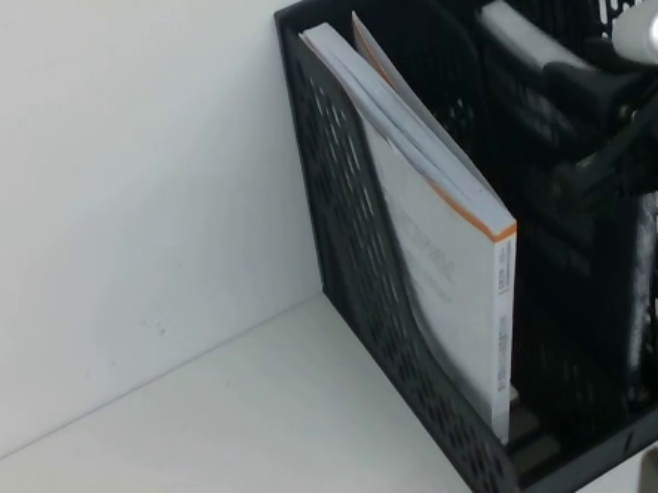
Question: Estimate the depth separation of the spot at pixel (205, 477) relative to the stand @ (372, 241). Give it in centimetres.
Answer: About 8.7 centimetres

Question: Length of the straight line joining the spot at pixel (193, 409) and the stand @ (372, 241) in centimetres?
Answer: About 22.2 centimetres

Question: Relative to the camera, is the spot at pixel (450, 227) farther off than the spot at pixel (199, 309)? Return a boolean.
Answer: False

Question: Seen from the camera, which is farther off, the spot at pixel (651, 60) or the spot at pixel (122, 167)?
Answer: The spot at pixel (122, 167)

